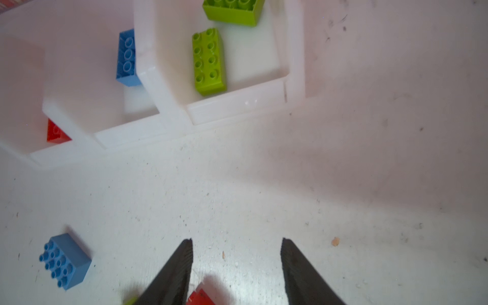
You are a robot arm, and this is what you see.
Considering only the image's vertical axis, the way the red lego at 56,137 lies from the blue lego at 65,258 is up.
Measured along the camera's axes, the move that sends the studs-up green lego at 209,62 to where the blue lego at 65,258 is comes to 20 cm left, 22 cm down and 4 cm forward.
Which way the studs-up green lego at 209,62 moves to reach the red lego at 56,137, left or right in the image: left.
